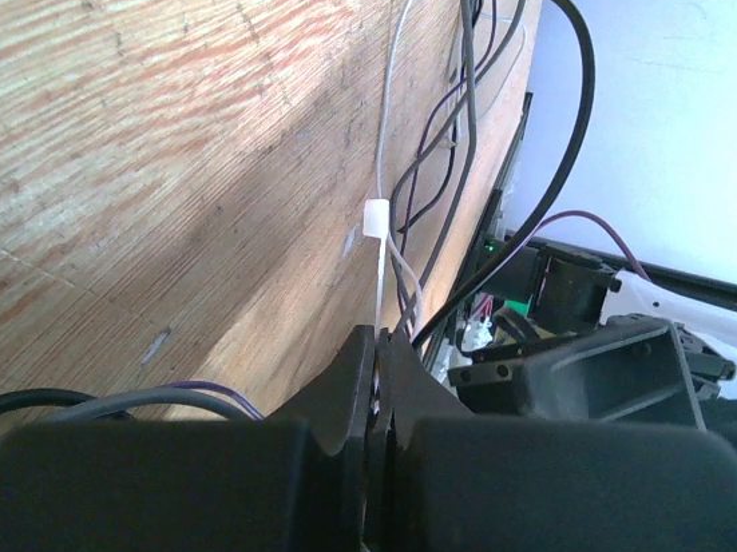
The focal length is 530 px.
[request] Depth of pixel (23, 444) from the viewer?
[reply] Approximately 0.034 m
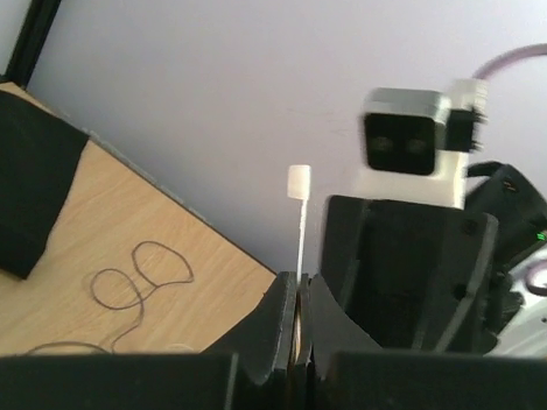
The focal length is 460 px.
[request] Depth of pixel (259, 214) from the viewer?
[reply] Approximately 0.847 m
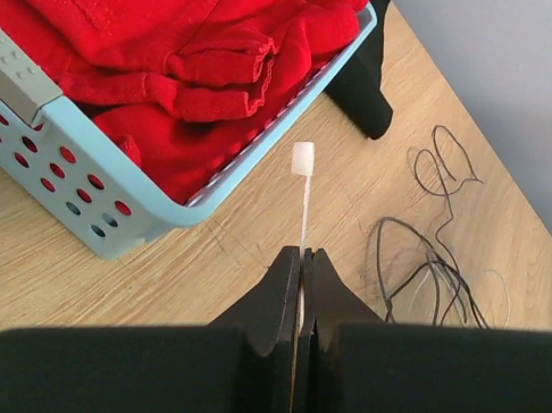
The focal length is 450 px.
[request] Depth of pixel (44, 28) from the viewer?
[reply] Approximately 0.218 m
